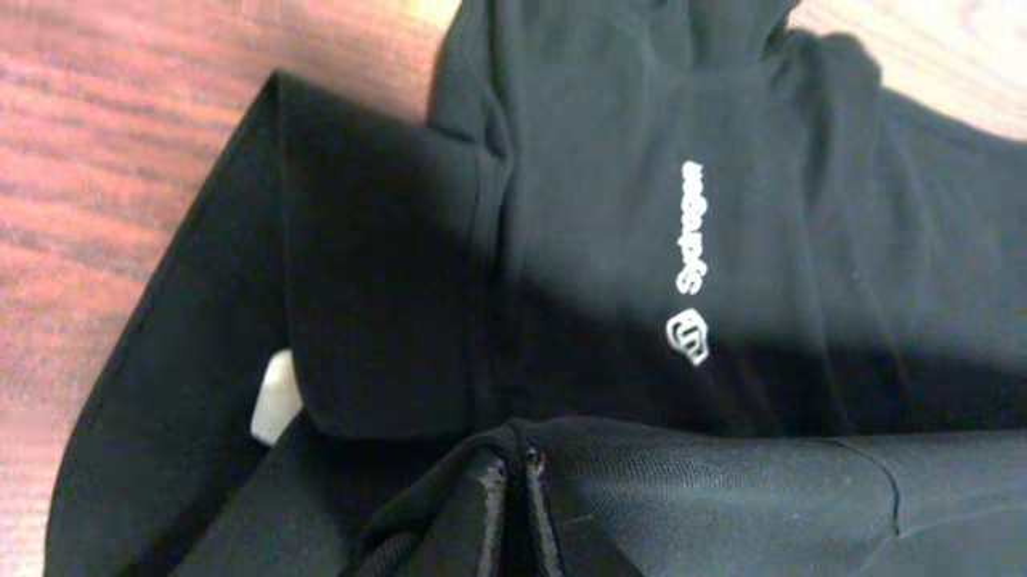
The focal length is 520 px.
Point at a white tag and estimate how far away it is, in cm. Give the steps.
Pixel: (275, 395)
Opposite edges: (267, 444), (293, 356)
Apparent span = √((293 − 267)² + (444 − 356)²) = 92 px
True span ≈ 2.5 cm
Distance = focal length × true span / apparent span = 520 × 2.5 / 92 = 14.1 cm
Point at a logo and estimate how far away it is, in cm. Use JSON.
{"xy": [690, 327], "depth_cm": 22.2}
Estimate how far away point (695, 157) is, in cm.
24.8
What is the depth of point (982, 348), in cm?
30.5
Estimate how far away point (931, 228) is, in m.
0.310
